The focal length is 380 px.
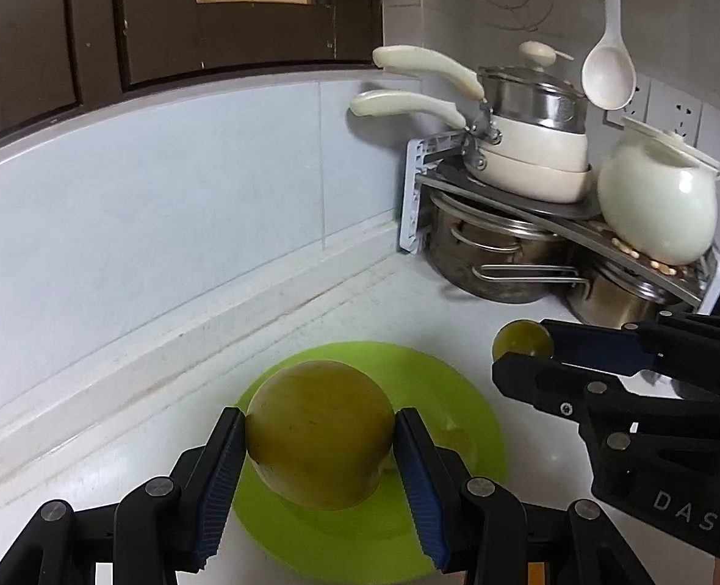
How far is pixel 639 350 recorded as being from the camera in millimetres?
120

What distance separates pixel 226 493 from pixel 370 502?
18.7 centimetres

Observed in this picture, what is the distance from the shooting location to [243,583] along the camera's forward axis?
0.182 meters

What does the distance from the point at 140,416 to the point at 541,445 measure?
36.3 cm

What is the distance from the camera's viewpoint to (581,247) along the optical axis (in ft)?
1.384

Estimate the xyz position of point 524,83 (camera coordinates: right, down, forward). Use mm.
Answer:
(187, -232, 342)

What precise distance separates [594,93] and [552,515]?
1.465ft

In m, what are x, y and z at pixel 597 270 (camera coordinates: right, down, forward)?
(0.288, -0.031, 0.387)

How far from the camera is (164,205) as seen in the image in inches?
10.71

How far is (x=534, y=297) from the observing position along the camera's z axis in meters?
0.452

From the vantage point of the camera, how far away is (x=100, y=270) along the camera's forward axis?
0.247 m

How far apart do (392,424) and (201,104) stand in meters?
0.280

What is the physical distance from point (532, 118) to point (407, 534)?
1.370 feet

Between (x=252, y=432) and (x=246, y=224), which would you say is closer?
(x=252, y=432)

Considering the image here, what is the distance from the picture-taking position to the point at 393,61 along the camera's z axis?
31.6cm

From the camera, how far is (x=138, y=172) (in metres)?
0.242

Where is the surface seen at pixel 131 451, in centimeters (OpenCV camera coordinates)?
(-19.2, 13.4, 25.4)

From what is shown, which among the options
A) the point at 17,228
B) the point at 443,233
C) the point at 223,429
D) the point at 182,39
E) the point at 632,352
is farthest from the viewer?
the point at 443,233

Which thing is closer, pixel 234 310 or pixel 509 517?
pixel 509 517

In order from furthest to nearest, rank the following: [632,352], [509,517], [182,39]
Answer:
[182,39] → [632,352] → [509,517]

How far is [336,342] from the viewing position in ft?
1.148

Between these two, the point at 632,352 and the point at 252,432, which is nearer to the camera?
the point at 252,432

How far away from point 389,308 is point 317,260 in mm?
100
